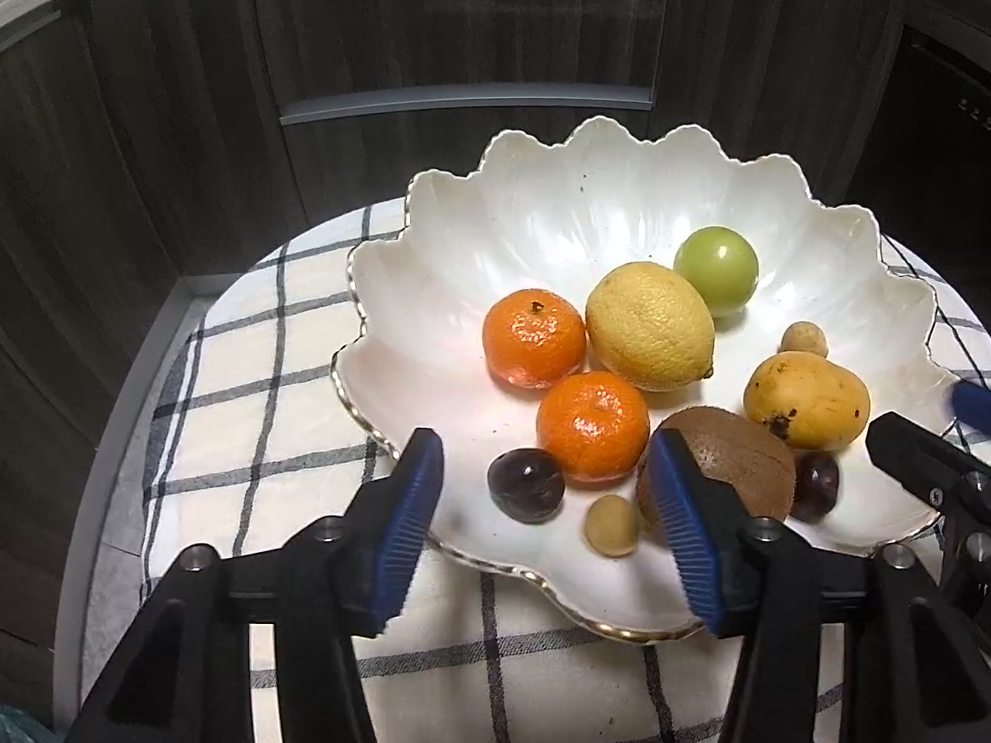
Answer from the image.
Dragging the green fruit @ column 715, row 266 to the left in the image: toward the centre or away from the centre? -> Toward the centre
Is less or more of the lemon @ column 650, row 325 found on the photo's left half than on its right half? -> Less
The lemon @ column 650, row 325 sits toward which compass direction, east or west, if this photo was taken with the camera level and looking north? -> East
